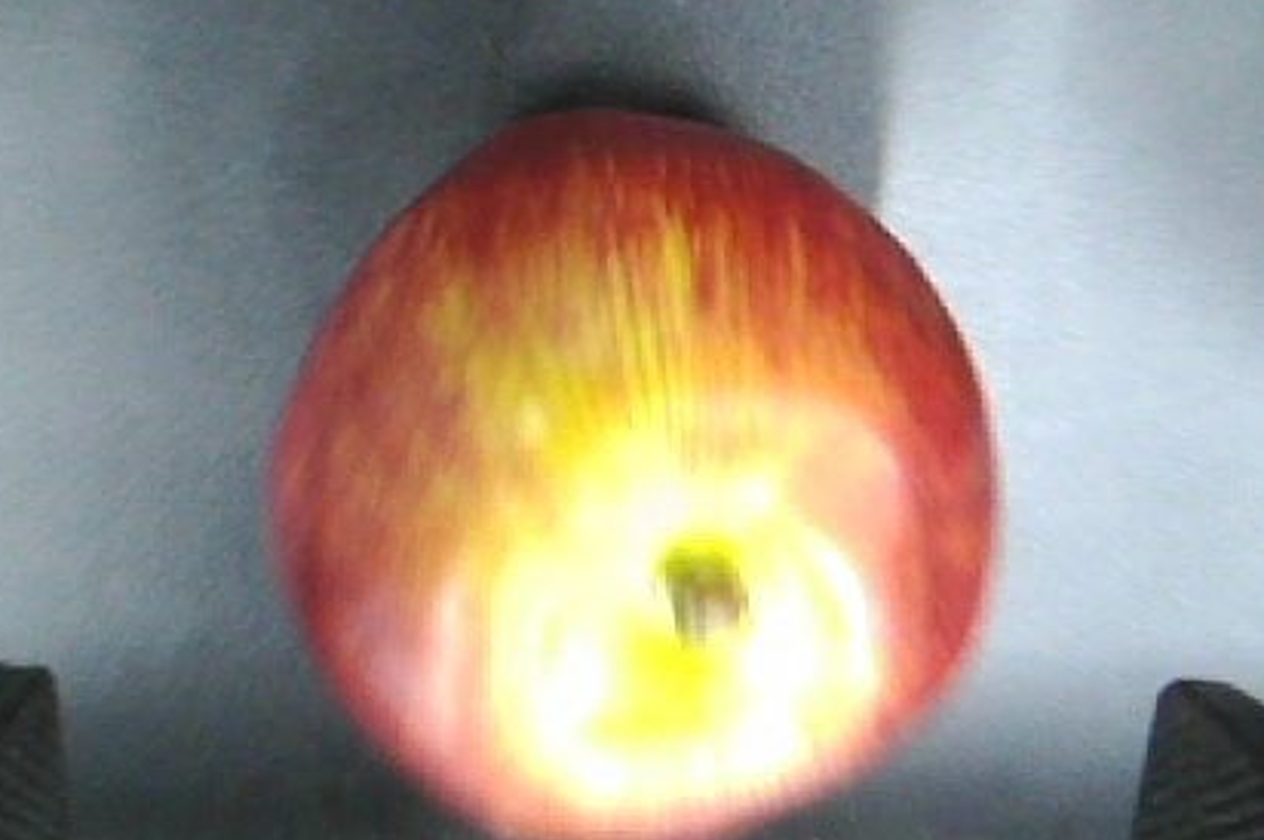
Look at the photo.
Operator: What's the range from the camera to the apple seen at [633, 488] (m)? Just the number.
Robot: 0.128
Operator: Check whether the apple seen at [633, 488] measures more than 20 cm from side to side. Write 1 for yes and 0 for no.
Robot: 0
